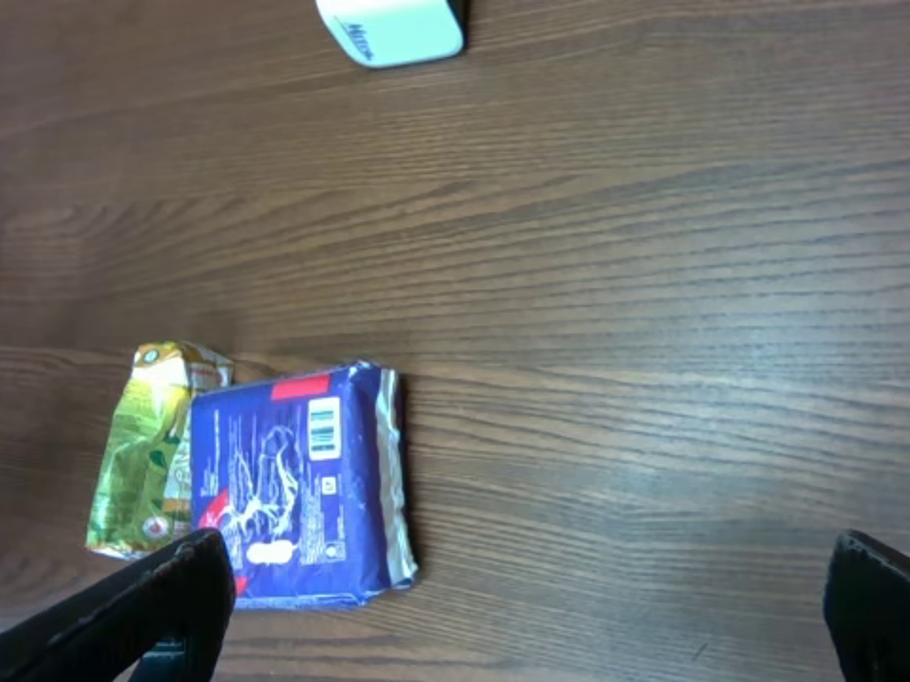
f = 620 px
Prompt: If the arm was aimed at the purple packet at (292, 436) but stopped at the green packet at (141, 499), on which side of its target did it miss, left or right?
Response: left

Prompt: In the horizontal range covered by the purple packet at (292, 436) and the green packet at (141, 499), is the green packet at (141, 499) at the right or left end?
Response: left

